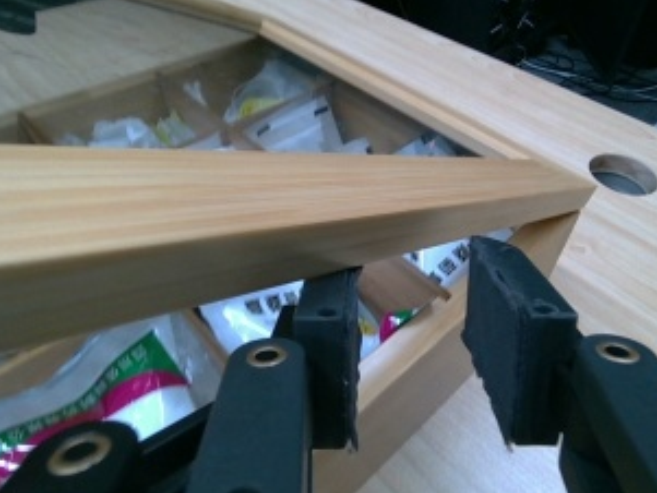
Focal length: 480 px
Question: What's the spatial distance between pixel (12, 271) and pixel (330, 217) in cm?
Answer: approximately 4.3cm

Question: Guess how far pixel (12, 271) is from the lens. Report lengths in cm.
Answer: approximately 5.1cm

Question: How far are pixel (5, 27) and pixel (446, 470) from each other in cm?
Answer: approximately 26.3cm

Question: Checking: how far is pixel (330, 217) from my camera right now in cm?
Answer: approximately 7.8cm

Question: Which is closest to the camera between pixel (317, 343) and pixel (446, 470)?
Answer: pixel (317, 343)

